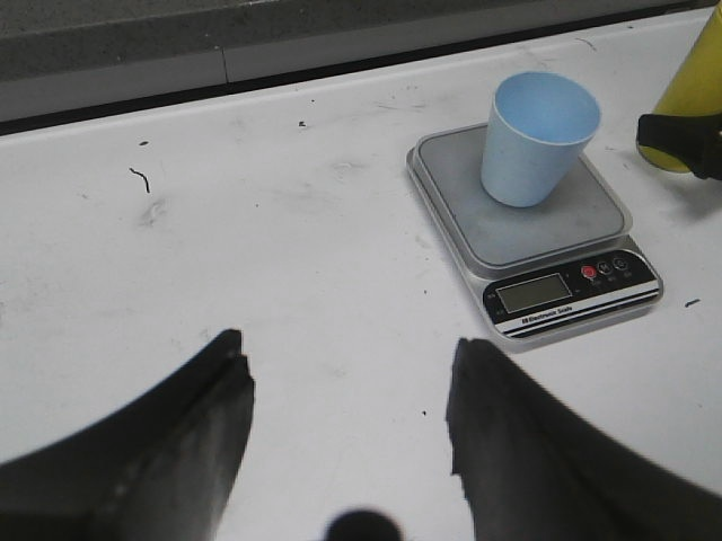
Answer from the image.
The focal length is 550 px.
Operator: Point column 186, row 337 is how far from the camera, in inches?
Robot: 15.8
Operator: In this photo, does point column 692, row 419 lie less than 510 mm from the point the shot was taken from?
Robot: Yes
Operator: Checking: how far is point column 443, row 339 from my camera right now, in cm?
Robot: 41.2
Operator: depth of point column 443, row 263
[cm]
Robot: 45.2
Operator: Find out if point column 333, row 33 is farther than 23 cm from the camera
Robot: Yes
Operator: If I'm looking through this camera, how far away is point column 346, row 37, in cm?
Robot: 55.5
